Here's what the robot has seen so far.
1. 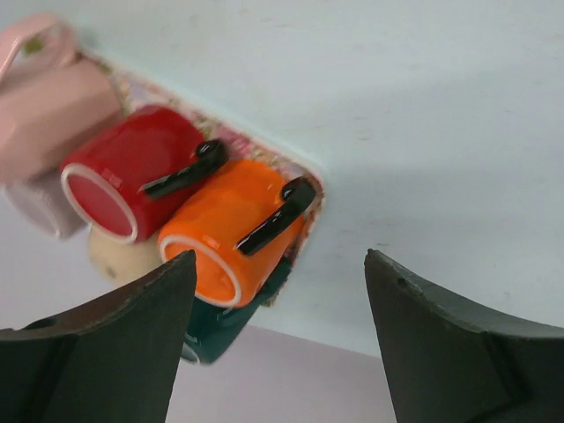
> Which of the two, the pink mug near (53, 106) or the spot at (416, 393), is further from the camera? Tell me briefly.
The pink mug near (53, 106) sits farther back.
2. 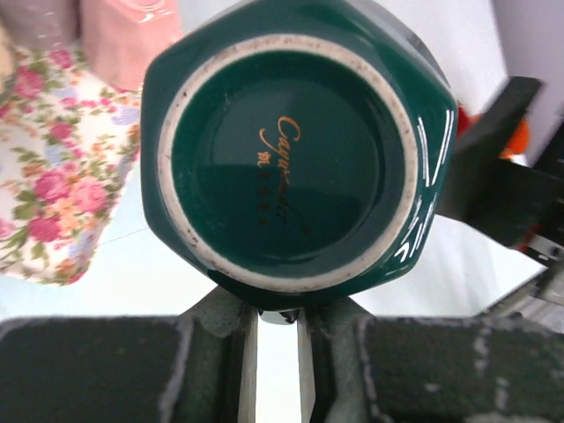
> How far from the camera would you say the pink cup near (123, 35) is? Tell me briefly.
I'd estimate 27.9 cm.
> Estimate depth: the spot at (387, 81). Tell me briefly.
Roughly 6.6 cm from the viewpoint.
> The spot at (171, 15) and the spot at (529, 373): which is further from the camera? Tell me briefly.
The more distant is the spot at (171, 15).
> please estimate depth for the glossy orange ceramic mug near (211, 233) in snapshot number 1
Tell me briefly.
Roughly 22.3 cm from the viewpoint.
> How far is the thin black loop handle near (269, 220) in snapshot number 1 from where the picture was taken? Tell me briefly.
About 22.1 cm.
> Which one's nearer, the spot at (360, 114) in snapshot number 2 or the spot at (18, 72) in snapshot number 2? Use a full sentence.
The nearer one is the spot at (360, 114) in snapshot number 2.
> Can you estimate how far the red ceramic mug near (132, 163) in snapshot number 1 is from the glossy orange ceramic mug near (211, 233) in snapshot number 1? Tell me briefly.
Just about 7.6 cm.
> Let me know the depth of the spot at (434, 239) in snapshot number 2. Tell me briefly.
About 58.3 cm from the camera.
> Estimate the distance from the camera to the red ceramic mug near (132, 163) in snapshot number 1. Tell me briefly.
I'd estimate 23.7 cm.
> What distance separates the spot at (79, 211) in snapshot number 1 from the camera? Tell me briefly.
Roughly 27.0 cm.
